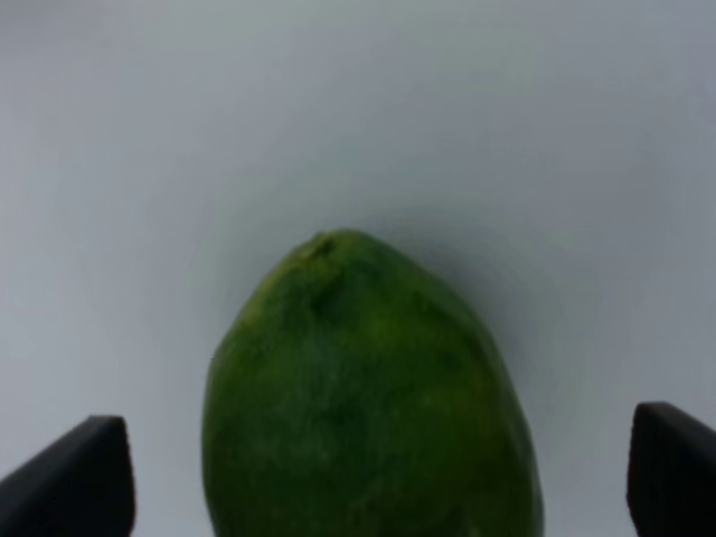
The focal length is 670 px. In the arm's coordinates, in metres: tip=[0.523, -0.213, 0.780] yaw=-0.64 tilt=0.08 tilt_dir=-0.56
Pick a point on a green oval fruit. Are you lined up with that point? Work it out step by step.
Green oval fruit: at (369, 392)
Where the gripper would land: (383, 445)
Error right in the picture ≈ -0.004 m
Error up in the picture ≈ 0.018 m
Picture right, in the arm's axes = (cos(yaw), sin(yaw)) = (cos(-0.64), sin(-0.64)) = (0.802, -0.597)
Picture up, in the arm's axes = (-sin(yaw), cos(yaw)) = (0.597, 0.802)
Move = error right × picture right + error up × picture up = -0.004 × (0.802, -0.597) + 0.018 × (0.597, 0.802) = (0.008, 0.017) m
New position = tip + move = (0.523, -0.213) + (0.008, 0.017) = (0.531, -0.196) m
Distance to move = √(0.008² + 0.017²) = 0.019 m
Lined up (within 0.02 m)? 0.019 < 0.02, so yes
